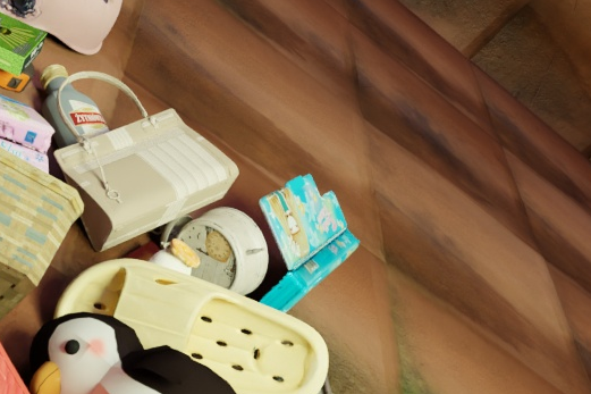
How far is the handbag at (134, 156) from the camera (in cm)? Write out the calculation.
Opposite edges: (53, 64), (127, 241)
Real size ≈ 21.3 cm
Size in the image = √((127 - 53)² + (241 - 64)²) = 192 px
Focal length ≈ 1040 px
Depth = focal length · real size / size in the image = 1040 · 21.3 / 192 = 115.4 cm
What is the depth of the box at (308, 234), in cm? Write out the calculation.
Opposite edges: (292, 178), (292, 307)
Real size ≈ 15.6 cm
Size in the image = 307 - 178 = 129 px
Depth = focal length · real size / size in the image = 1040 · 15.6 / 129 = 125.8 cm
